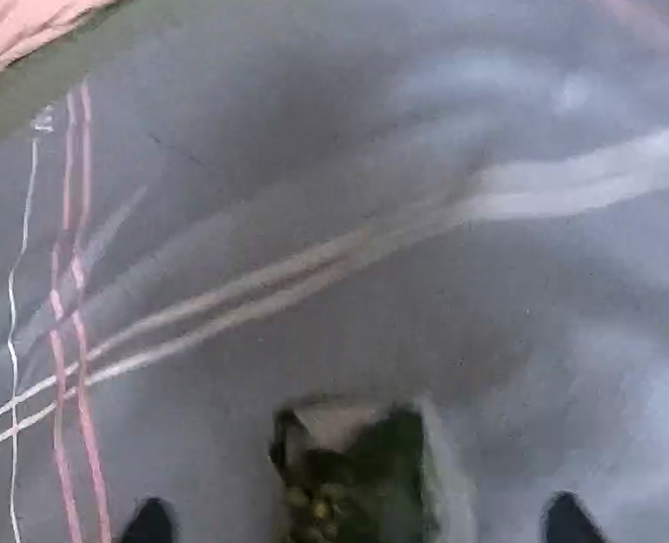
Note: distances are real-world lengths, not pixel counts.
Question: How far do you reckon the spot at x=26, y=407 is from the spot at x=352, y=330?
Answer: 141 mm

Question: Give the depth of the spot at x=26, y=407 relative to the camera.
Answer: 191 mm

Question: Between the spot at x=352, y=330 and the spot at x=345, y=523, which is nearer the lens?
Answer: the spot at x=345, y=523

